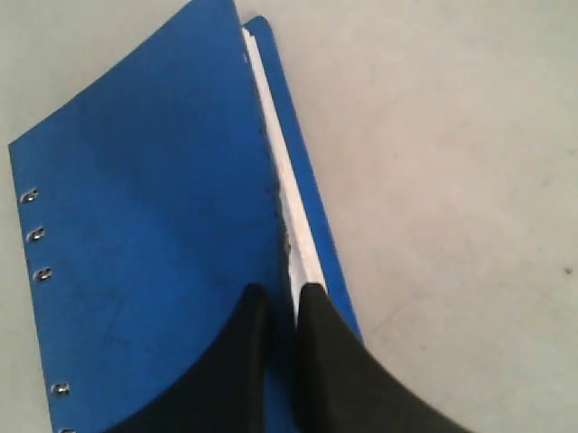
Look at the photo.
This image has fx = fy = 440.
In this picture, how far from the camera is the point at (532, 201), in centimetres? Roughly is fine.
13 centimetres, roughly.
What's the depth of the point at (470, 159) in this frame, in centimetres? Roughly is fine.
It's about 14 centimetres away.
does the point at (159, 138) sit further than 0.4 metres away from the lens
no
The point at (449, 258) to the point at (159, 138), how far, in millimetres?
Estimated: 107 millimetres.
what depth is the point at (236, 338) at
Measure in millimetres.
The camera is 88 millimetres from the point at (236, 338).
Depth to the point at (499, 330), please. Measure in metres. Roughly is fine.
About 0.13 metres from the camera.
